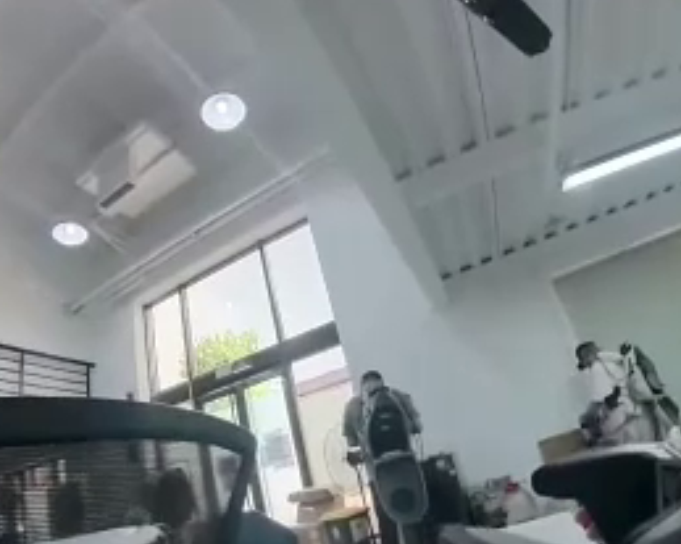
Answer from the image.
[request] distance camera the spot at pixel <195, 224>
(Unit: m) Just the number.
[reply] 5.167
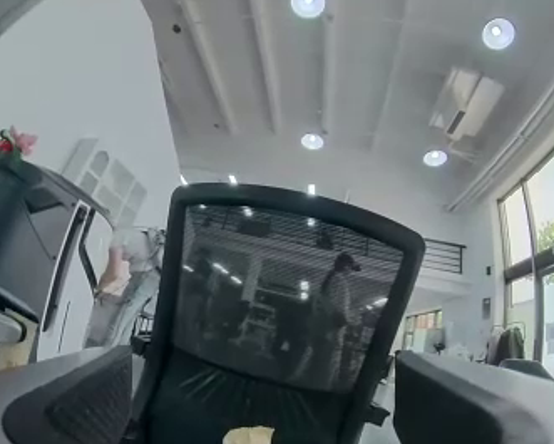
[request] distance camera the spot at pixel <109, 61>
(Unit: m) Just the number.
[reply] 1.986
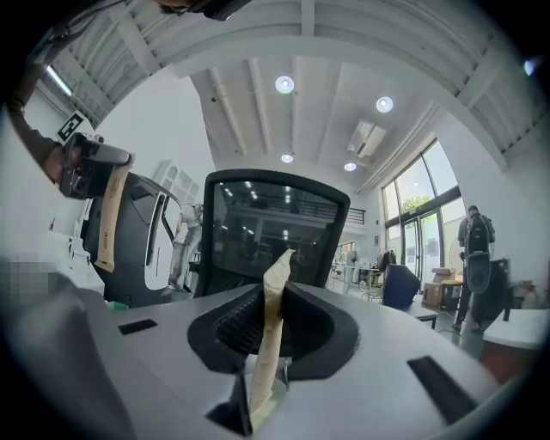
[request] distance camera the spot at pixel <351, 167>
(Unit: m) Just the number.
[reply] 4.538
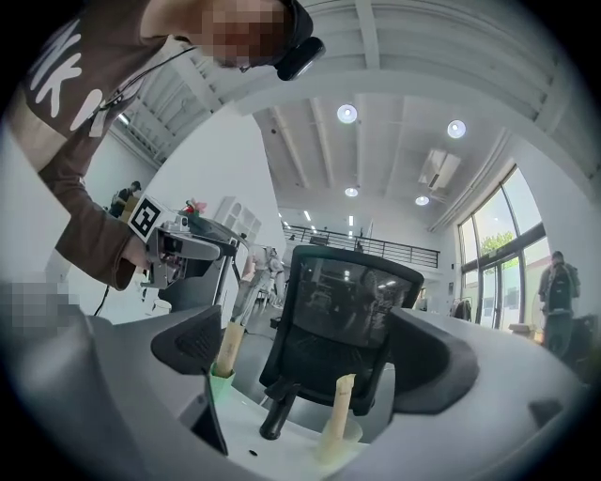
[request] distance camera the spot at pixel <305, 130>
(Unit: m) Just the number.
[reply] 4.284
